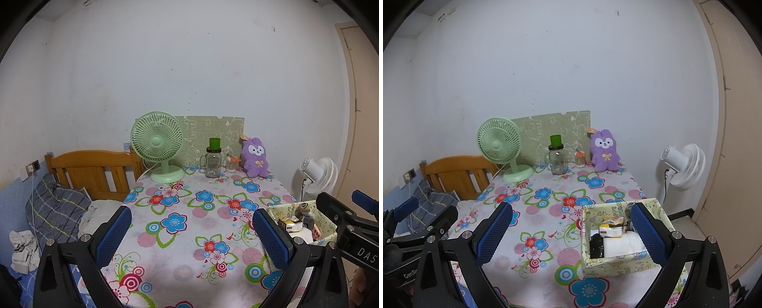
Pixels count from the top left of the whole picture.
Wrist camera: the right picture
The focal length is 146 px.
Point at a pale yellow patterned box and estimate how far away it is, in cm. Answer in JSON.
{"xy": [610, 266], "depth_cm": 20.9}
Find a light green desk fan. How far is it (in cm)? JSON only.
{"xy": [501, 149], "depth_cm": 57.0}
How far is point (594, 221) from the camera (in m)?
0.35
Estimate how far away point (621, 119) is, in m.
0.74
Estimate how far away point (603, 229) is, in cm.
27.8
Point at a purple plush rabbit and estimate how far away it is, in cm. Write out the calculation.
Position in the image: (604, 151)
Edge pixels: (591, 152), (616, 149)
Apparent size = sqrt((616 - 591)**2 + (152 - 149)**2) = 25 px
Real size ~ 12.6 cm
Distance = focal length * real size / apparent size = 146 * 12.6 / 25 = 73.6 cm
